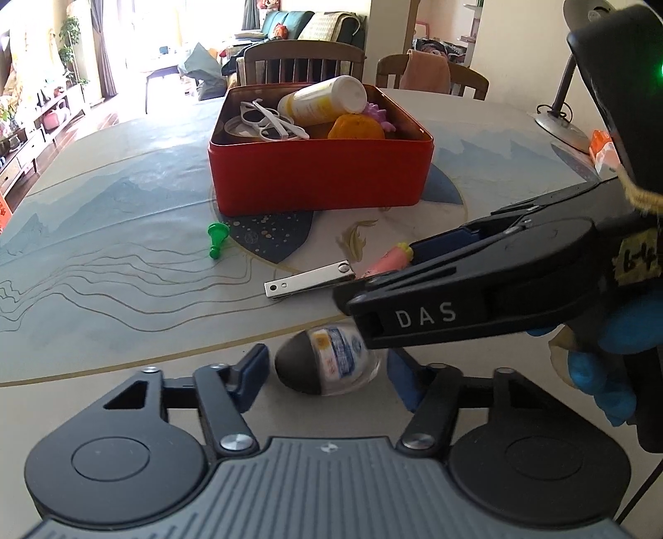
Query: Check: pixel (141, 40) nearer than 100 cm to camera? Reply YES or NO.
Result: NO
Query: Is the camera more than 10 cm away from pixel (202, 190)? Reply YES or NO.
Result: YES
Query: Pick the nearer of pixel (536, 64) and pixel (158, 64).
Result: pixel (536, 64)
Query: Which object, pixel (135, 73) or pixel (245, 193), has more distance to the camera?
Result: pixel (135, 73)
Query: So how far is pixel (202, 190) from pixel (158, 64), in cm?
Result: 313.5
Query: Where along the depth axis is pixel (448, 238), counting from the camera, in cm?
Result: 18.1
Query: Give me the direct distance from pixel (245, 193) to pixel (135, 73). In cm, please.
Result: 475.8
